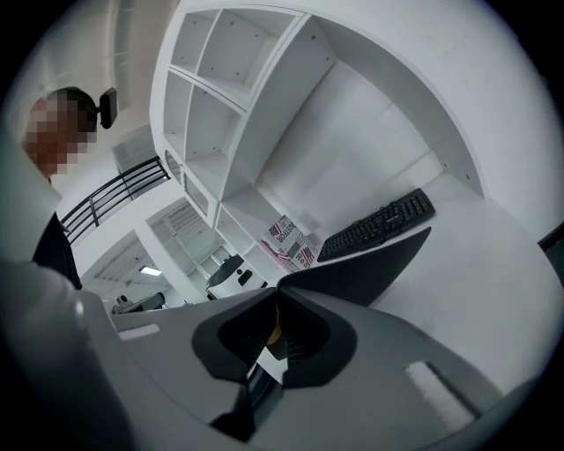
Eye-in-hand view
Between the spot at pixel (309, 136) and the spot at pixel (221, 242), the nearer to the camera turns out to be the spot at pixel (309, 136).
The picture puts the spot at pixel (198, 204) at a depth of 74.2 centimeters.
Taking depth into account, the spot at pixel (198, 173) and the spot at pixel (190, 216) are 263.0 centimeters apart.
